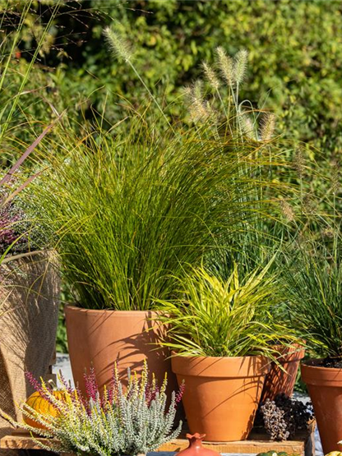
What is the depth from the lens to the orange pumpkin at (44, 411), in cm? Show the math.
Opposite edges: (27, 398), (65, 398)
Actual size parallel to the image plane ≈ 14.4 cm
Apparent size = 65 - 27 = 38 px
Focal length ≈ 880 px
Depth = focal length × actual size / apparent size = 880 × 14.4 / 38 = 333.5 cm
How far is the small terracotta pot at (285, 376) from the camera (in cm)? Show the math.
Opposite edges: (302, 345), (261, 401)
Actual size parallel to the image plane ≈ 28.0 cm
Apparent size = √((302 - 261)² + (401 - 345)²) = 69 px
Depth = focal length × actual size / apparent size = 880 × 28.0 / 69 = 357.1 cm
